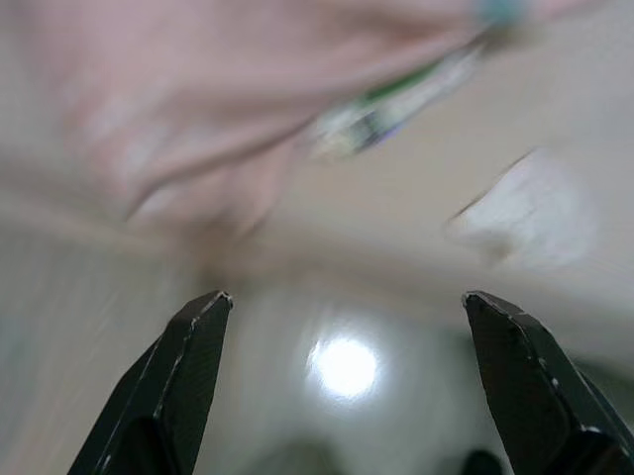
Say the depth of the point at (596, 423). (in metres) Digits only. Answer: 0.065
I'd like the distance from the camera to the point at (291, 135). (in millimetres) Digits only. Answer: 312
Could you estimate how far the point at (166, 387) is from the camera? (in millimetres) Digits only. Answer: 71
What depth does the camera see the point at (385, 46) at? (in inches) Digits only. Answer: 11.6
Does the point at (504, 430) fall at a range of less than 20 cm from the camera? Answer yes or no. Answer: yes
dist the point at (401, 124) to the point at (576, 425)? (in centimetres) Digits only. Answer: 29.4
